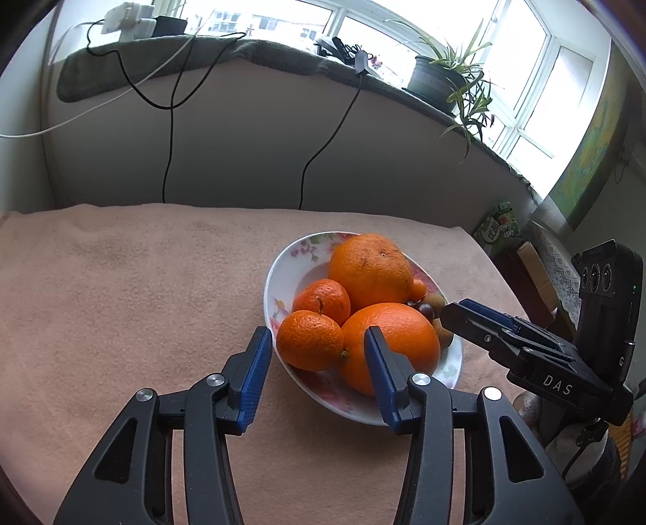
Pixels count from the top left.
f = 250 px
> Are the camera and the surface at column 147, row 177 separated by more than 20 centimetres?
yes
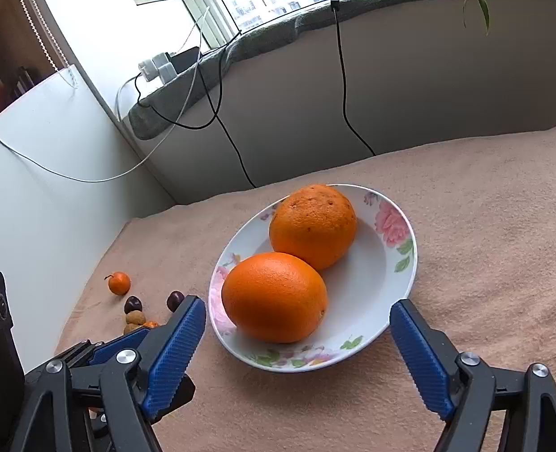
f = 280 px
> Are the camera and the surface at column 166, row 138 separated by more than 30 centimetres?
yes
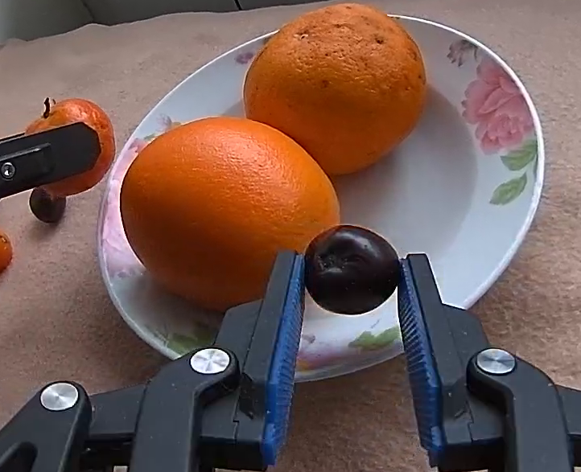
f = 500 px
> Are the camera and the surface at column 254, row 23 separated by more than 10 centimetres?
yes
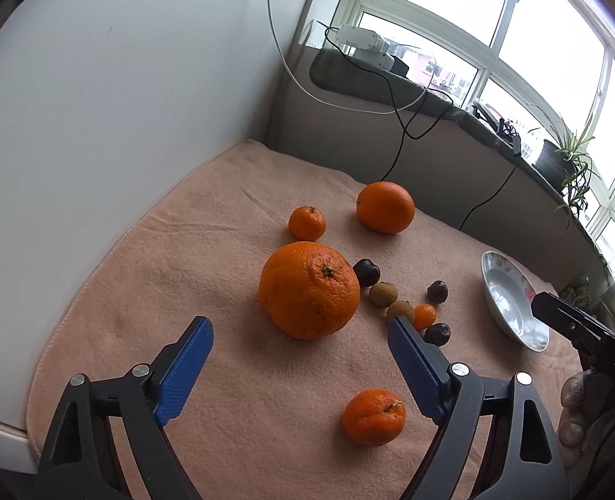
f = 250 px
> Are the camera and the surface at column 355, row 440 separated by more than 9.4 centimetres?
yes
